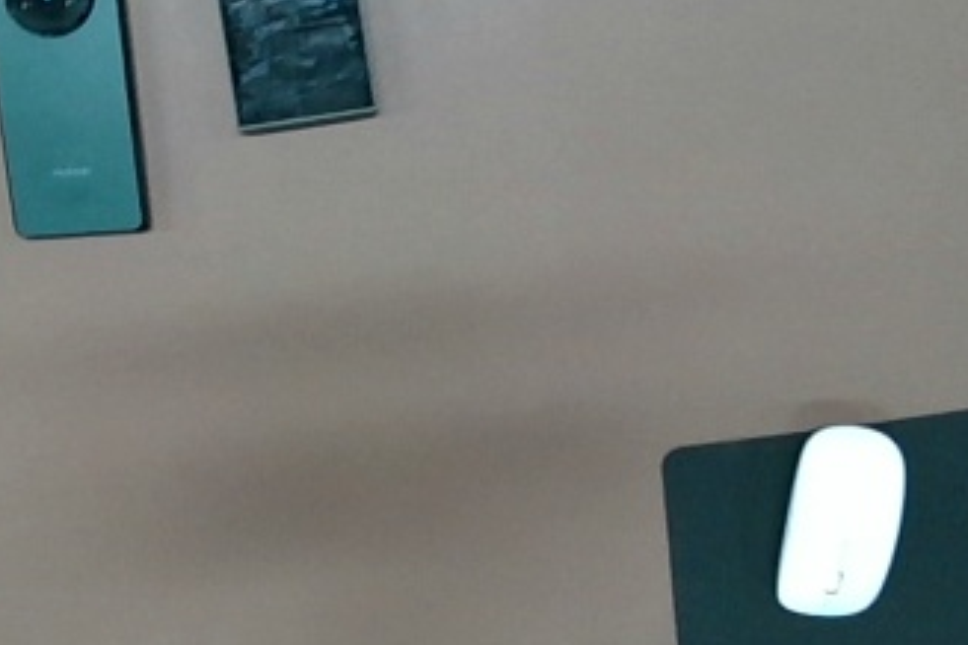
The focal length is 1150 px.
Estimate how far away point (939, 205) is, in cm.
59.6
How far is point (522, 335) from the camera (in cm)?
61.9
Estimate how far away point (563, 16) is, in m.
0.58
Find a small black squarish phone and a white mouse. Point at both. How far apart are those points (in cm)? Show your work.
Small black squarish phone: at (288, 10), depth ~ 57.8 cm
White mouse: at (848, 492), depth ~ 61.5 cm
Gap in the image plane ~ 39.0 cm
Depth gap = 61.5 - 57.8 = 3.7 cm
Distance = sqrt(gap in the image plane**2 + depth gap**2) = sqrt(39.0**2 + 3.7**2) = 39.2 cm
